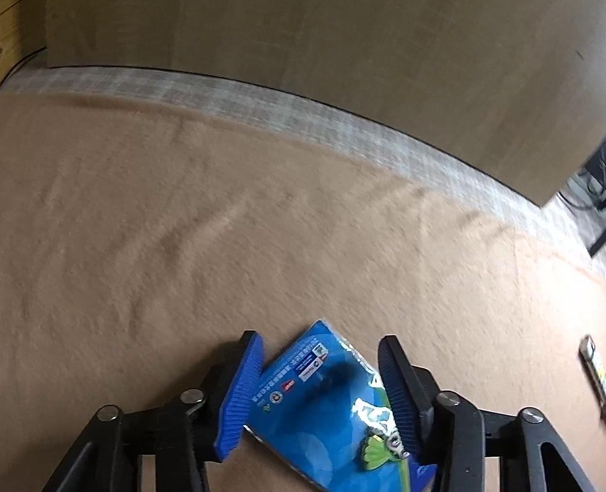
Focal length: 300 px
As far as I can tell, the surface at (327, 355) is 4.6 inches from the camera.
In this photo, of the surface at (425, 373) and the surface at (97, 172), the more distant one is the surface at (97, 172).
Comparing the surface at (497, 285) and the surface at (523, 180), the smaller distance from the camera belongs to the surface at (497, 285).
